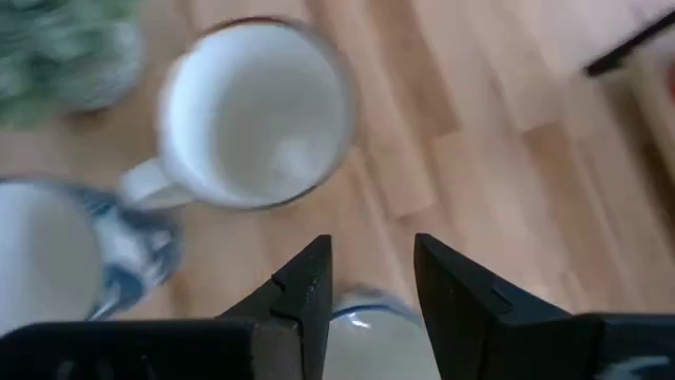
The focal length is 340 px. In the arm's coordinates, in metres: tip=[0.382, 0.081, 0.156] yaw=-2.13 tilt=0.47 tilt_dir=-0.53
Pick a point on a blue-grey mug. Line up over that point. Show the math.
Blue-grey mug: at (90, 249)
Going straight down, the gripper lands at: (360, 235)
Gap right in the image ≈ -0.136 m
Gap up in the image ≈ -0.005 m
Image right, in the arm's axes = (cos(yaw), sin(yaw)) = (cos(-2.13), sin(-2.13)) = (-0.531, -0.848)
Image up, in the arm's axes = (-sin(yaw), cos(yaw)) = (0.848, -0.531)
Move = gap right × image right + gap up × image up = -0.136 × (-0.531, -0.848) + (-0.005) × (0.848, -0.531) = (0.068, 0.118) m
Goal = tip + move = (0.382, 0.081) + (0.068, 0.118) = (0.450, 0.199) m
Distance to move = √(0.068² + 0.118²) = 0.136 m
Lined up to begin with (within 0.02 m)? 0.136 ≥ 0.02, so no
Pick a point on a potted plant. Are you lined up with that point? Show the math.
Potted plant: at (71, 48)
Going straight down, the gripper lands at: (360, 235)
Gap right in the image ≈ -0.160 m
Gap up in the image ≈ 0.103 m
Image right, in the arm's axes = (cos(yaw), sin(yaw)) = (cos(-2.13), sin(-2.13)) = (-0.531, -0.848)
Image up, in the arm's axes = (-sin(yaw), cos(yaw)) = (0.848, -0.531)
Move = gap right × image right + gap up × image up = -0.160 × (-0.531, -0.848) + 0.103 × (0.848, -0.531) = (0.172, 0.081) m
Goal = tip + move = (0.382, 0.081) + (0.172, 0.081) = (0.554, 0.162) m
Distance to move = √(0.172² + 0.081²) = 0.190 m
Lined up (within 0.02 m)? 0.190 ≥ 0.02, so no
